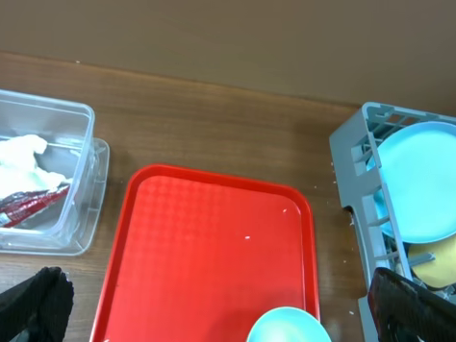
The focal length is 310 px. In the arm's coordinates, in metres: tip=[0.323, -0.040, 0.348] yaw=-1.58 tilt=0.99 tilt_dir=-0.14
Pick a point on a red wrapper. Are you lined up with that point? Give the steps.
Red wrapper: pixel (13, 204)
Spot straight below the gripper: (163, 333)
Error right in the image ≈ -0.199 m
Error up in the image ≈ 0.135 m
Image right, in the arm's axes = (cos(yaw), sin(yaw)) = (cos(-1.58), sin(-1.58)) = (-0.009, -1.000)
Image up, in the arm's axes = (-sin(yaw), cos(yaw)) = (1.000, -0.009)
Move = error right × image right + error up × image up = -0.199 × (-0.009, -1.000) + 0.135 × (1.000, -0.009) = (0.137, 0.198) m
Goal = tip + move = (0.323, -0.040) + (0.137, 0.198) = (0.460, 0.158) m
Length of the move = √(0.137² + 0.198²) = 0.241 m
Lined up (within 0.02 m)? 0.241 ≥ 0.02, so no
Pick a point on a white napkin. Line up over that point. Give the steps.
White napkin: pixel (4, 164)
Spot straight below the gripper: (163, 333)
Error right in the image ≈ -0.229 m
Error up in the image ≈ 0.190 m
Image right, in the arm's axes = (cos(yaw), sin(yaw)) = (cos(-1.58), sin(-1.58)) = (-0.009, -1.000)
Image up, in the arm's axes = (-sin(yaw), cos(yaw)) = (1.000, -0.009)
Move = error right × image right + error up × image up = -0.229 × (-0.009, -1.000) + 0.190 × (1.000, -0.009) = (0.192, 0.227) m
Goal = tip + move = (0.323, -0.040) + (0.192, 0.227) = (0.515, 0.187) m
Length of the move = √(0.192² + 0.227²) = 0.297 m
Lined up already (within 0.02 m)? 0.297 ≥ 0.02, so no
